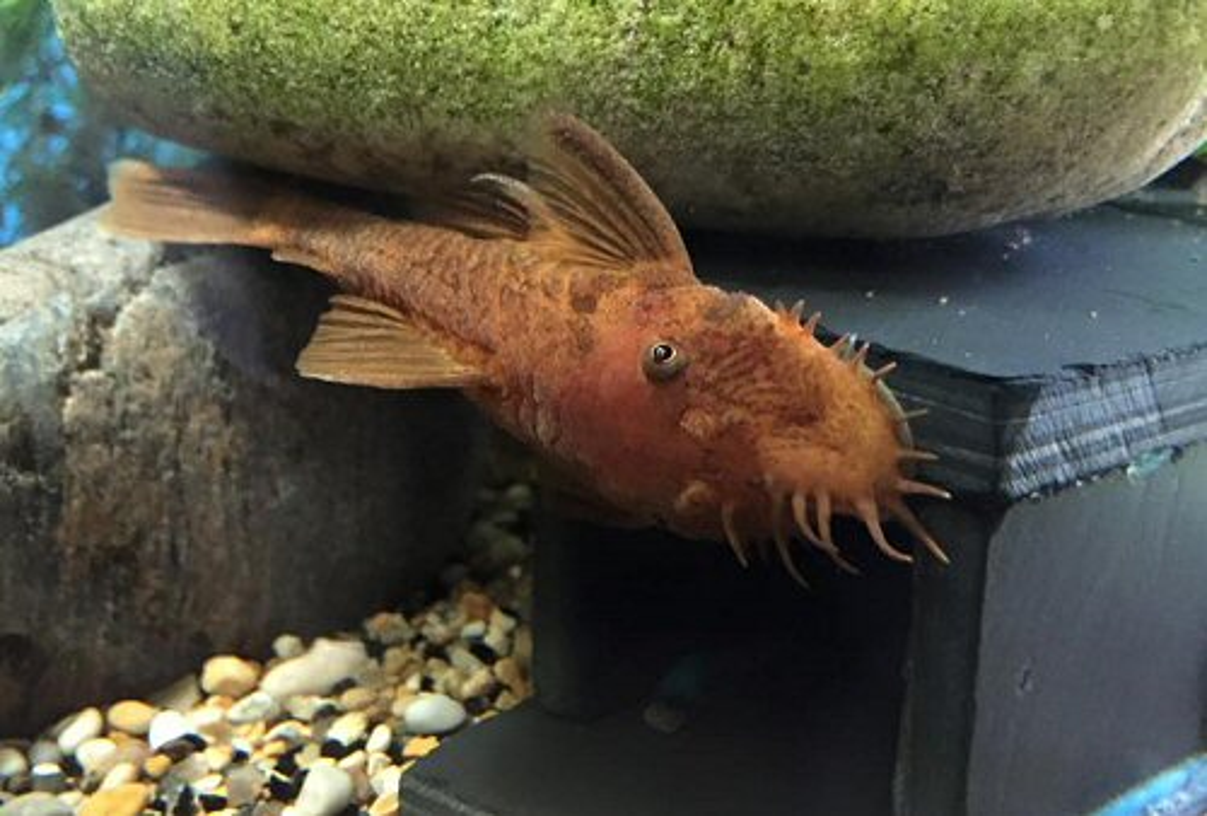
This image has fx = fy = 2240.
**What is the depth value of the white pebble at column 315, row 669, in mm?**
342 millimetres

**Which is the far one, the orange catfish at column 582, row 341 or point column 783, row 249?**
point column 783, row 249

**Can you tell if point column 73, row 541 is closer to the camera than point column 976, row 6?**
no

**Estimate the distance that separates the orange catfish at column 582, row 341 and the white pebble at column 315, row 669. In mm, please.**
110 millimetres

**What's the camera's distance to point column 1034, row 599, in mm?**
261 millimetres

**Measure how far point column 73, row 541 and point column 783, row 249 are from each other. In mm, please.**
111 millimetres

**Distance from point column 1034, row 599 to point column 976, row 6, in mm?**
69 millimetres

